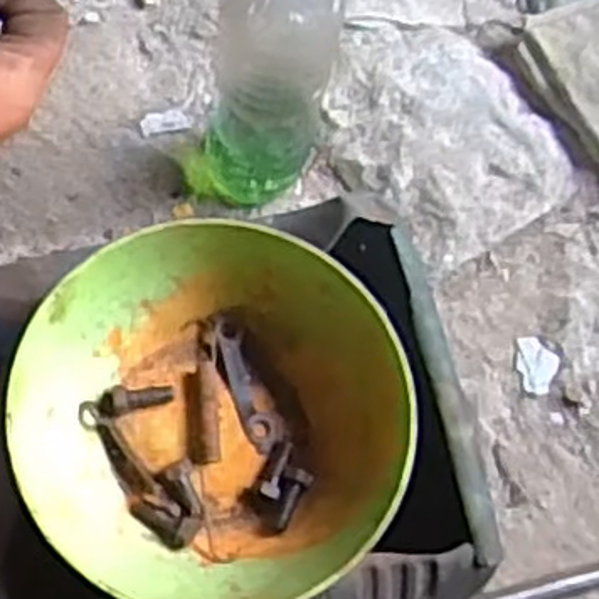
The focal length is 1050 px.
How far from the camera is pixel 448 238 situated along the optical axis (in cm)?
68.7

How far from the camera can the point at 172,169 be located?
26.91 inches

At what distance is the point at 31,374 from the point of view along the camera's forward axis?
51.6 centimetres

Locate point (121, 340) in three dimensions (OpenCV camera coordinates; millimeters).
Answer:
(-97, 23, 570)

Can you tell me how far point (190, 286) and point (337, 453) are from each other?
0.119 metres

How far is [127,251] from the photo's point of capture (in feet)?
1.762

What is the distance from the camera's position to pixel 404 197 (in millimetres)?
688

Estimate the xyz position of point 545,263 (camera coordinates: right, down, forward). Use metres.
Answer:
(0.159, -0.024, 0.700)

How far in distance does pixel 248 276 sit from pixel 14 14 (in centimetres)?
23.7

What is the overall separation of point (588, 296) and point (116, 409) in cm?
31.8

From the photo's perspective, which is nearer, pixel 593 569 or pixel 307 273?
pixel 307 273

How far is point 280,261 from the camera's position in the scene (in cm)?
55.8

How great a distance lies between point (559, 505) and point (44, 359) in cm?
32.7

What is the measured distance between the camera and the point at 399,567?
542 mm

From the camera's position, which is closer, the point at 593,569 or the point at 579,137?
the point at 593,569

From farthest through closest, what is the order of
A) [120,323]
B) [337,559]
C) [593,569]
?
[593,569]
[120,323]
[337,559]

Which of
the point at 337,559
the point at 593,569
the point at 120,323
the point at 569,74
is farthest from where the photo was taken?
the point at 569,74

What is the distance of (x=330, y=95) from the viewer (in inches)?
27.68

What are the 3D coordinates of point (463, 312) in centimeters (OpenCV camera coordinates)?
(10.5, 0.8, 68.7)

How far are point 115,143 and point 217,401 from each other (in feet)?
0.703

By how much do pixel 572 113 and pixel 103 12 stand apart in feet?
1.051

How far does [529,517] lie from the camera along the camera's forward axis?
2.126 feet

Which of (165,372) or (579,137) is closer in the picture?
(165,372)
